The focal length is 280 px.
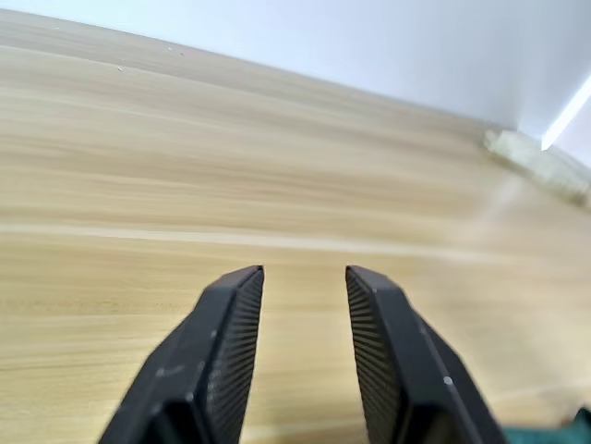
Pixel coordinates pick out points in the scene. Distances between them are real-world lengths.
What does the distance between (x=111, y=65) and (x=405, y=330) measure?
459 mm

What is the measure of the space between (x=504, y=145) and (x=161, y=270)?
2.122 ft

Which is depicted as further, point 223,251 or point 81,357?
point 223,251

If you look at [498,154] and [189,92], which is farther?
[498,154]

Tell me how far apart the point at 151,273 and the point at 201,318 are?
0.399 ft

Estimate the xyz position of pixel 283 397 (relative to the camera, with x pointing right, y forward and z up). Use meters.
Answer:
(-0.008, 0.138, -0.076)

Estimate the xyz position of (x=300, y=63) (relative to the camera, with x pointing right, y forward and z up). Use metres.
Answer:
(0.002, 0.511, 0.325)

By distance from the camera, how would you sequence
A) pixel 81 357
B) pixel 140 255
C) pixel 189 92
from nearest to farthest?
pixel 81 357
pixel 140 255
pixel 189 92

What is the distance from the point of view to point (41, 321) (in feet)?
0.443

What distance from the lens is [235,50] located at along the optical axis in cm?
48.3

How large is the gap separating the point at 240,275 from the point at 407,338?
48 mm

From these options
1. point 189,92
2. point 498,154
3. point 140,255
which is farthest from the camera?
point 498,154

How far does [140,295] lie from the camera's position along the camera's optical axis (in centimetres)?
15.6

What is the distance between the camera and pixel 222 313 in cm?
6.6

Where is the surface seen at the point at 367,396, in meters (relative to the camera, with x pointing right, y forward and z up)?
(0.017, 0.070, -0.039)

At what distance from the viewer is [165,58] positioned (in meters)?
0.416

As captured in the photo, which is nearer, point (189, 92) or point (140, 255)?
point (140, 255)

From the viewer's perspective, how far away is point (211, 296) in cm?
7.2

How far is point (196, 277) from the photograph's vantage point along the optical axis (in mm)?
175

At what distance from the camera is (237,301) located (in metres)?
0.072

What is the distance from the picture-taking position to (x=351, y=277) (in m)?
0.091

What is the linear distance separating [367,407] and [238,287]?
45 mm

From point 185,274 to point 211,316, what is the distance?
120 mm
